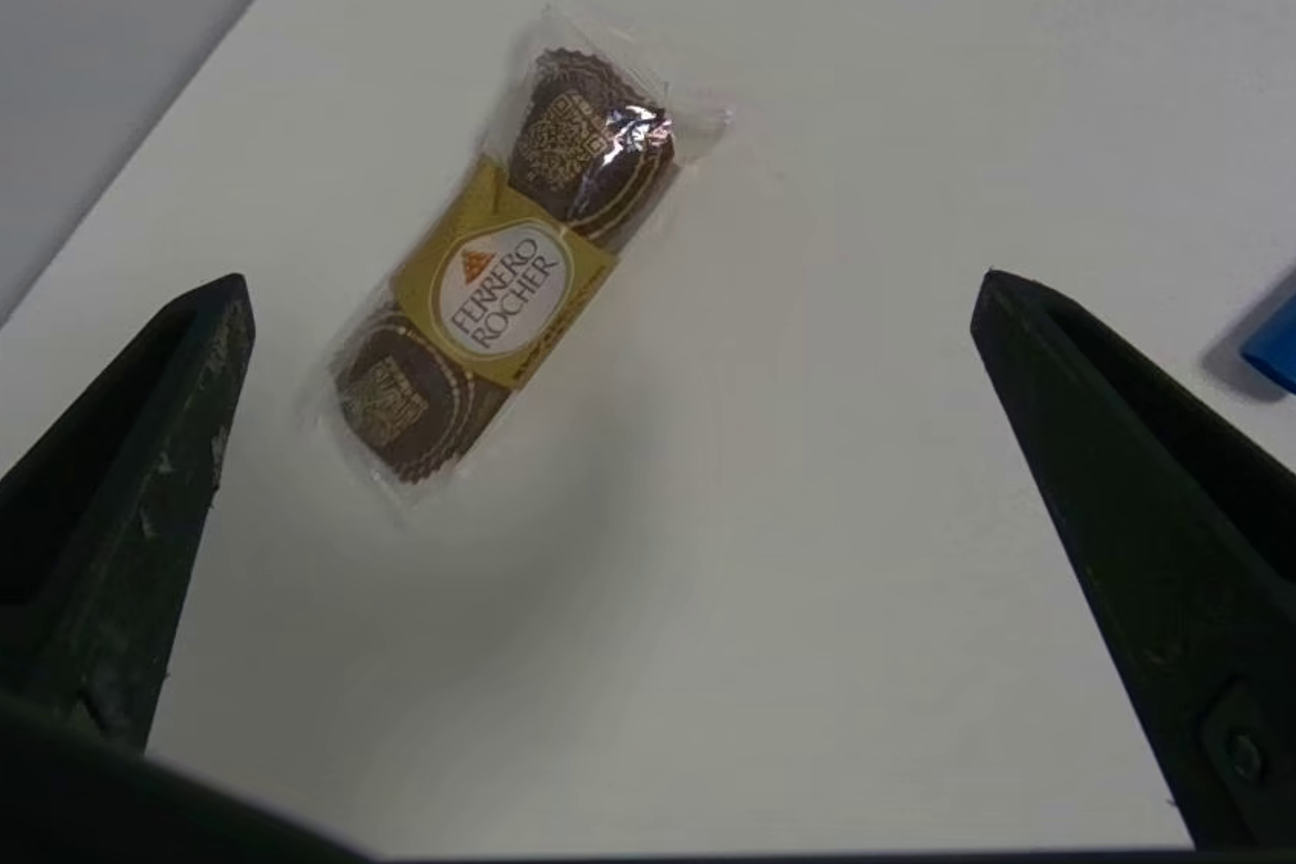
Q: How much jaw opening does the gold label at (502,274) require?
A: That'd be about 40 millimetres.
